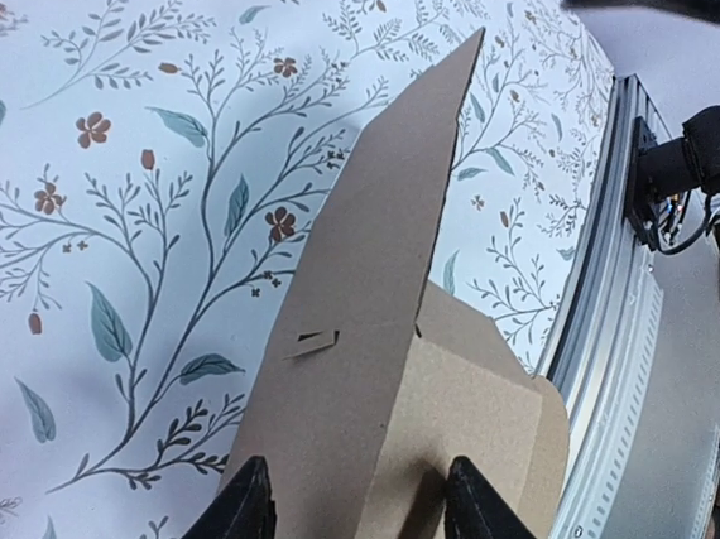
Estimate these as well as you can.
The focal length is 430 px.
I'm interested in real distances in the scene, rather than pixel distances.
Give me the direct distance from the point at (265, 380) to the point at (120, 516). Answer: Roughly 0.08 meters.
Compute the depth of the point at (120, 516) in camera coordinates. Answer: Roughly 0.13 meters.
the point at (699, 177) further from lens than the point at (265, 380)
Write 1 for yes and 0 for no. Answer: 1
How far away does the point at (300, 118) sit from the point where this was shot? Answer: 0.21 meters from the camera.
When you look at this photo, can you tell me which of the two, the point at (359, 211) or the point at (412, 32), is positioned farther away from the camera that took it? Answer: The point at (412, 32) sits farther back.
